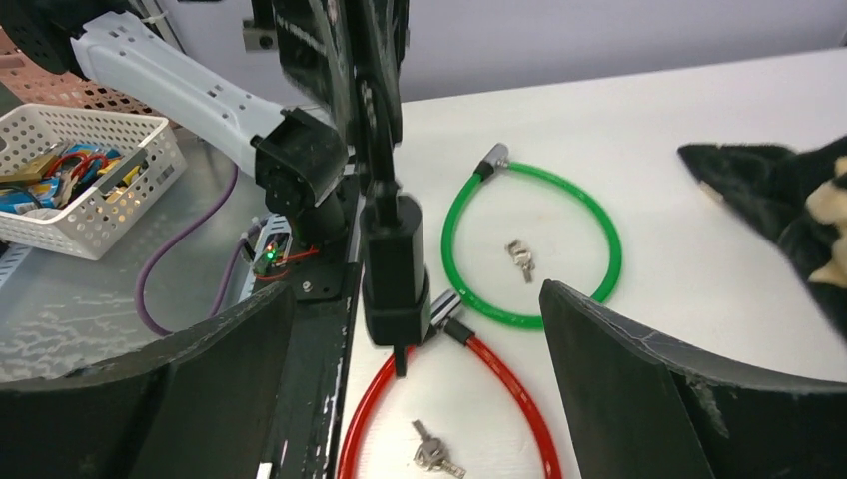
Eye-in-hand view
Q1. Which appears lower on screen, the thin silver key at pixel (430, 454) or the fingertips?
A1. The thin silver key at pixel (430, 454).

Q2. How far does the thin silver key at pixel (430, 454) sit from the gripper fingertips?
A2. 23.9 cm.

